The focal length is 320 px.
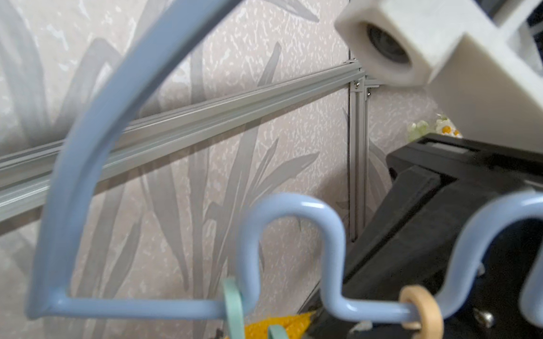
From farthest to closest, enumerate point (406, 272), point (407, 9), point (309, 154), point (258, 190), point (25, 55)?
point (309, 154) → point (258, 190) → point (25, 55) → point (406, 272) → point (407, 9)

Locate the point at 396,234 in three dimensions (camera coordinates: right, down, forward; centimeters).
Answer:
(4.7, 2.3, 12.1)

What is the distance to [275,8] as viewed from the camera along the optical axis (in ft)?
1.512

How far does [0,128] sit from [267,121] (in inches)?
12.68

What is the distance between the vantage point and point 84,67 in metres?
0.252

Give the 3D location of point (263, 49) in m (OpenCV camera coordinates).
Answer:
(-0.012, -0.157, 0.448)

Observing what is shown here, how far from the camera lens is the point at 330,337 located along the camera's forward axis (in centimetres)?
11.8

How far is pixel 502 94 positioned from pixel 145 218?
30.0cm

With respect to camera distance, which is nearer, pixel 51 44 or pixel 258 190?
pixel 51 44

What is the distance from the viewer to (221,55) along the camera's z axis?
380 mm

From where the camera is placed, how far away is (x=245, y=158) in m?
0.443

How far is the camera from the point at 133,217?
0.997ft

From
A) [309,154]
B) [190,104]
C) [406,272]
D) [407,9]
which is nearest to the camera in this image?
[407,9]

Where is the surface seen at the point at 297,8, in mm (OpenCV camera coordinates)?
(40, -237, 508)

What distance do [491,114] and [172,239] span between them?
312 mm

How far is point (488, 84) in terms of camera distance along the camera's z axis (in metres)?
0.103

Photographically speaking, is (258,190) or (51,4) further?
(258,190)

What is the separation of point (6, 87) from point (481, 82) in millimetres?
271

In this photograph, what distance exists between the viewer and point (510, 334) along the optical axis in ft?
0.382

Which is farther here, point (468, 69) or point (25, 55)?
point (25, 55)

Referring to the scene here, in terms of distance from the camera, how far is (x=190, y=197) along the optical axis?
36.4 centimetres

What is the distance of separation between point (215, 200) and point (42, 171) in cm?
21.8

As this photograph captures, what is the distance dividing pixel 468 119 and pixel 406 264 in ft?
0.201
